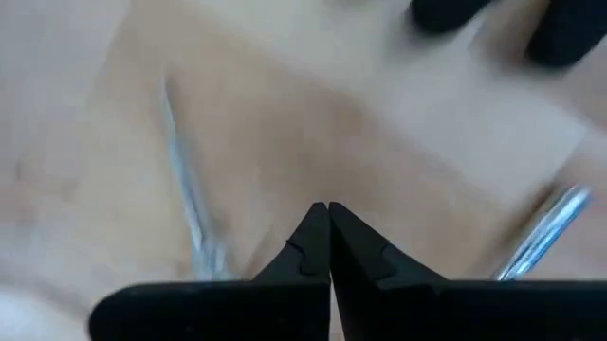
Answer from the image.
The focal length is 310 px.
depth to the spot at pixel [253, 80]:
4.3 in.
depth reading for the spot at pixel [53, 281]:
4.8 in.
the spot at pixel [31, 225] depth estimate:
4.7 in.
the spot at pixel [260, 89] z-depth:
4.3 in.
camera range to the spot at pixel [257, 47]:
4.2 in.
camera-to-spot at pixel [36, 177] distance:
4.6 in.
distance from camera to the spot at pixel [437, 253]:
4.5 in.
